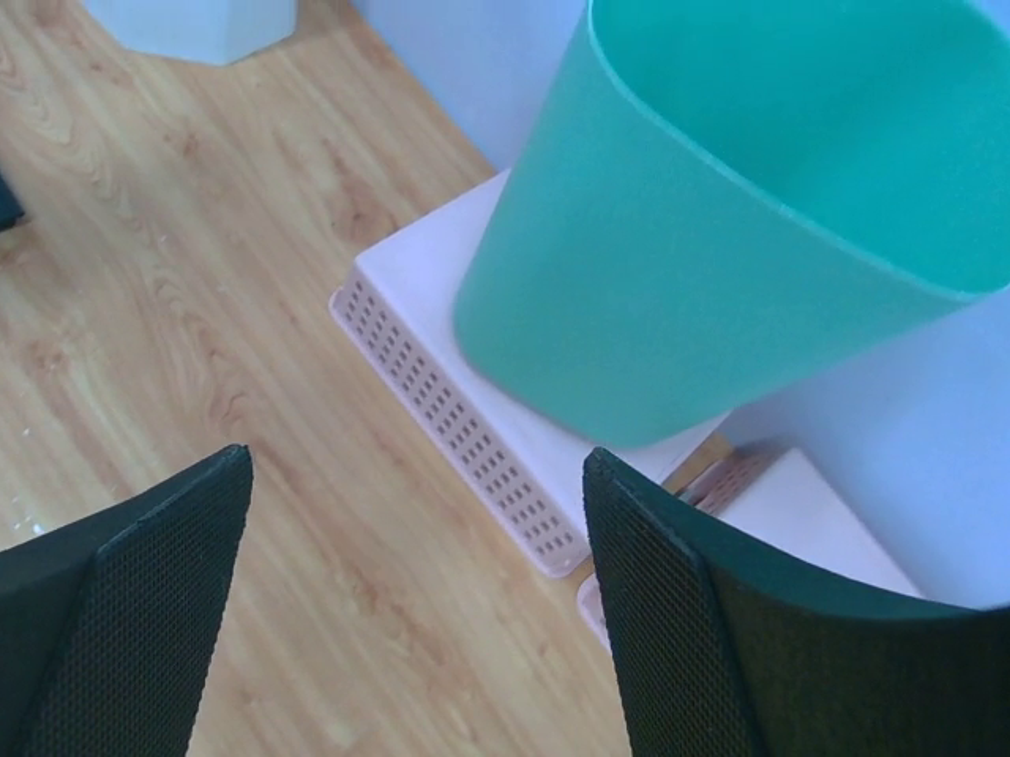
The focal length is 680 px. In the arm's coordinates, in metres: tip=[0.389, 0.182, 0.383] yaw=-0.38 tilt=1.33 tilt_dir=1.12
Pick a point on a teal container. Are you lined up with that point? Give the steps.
Teal container: pixel (710, 300)
Going straight down, the gripper lands at: (287, 628)
Gap right in the image ≈ 0.150 m
Gap up in the image ≈ 0.114 m
Image right, in the arm's axes = (cos(yaw), sin(yaw)) = (cos(-0.38), sin(-0.38)) = (0.929, -0.371)
Image up, in the arm's axes = (-sin(yaw), cos(yaw)) = (0.371, 0.929)
Move = gap right × image right + gap up × image up = 0.150 × (0.929, -0.371) + 0.114 × (0.371, 0.929) = (0.182, 0.050) m
Goal = tip + move = (0.389, 0.182) + (0.182, 0.050) = (0.571, 0.232) m
Length of the move = √(0.182² + 0.050²) = 0.189 m
Lined up (within 0.02 m)? 0.189 ≥ 0.02, so no
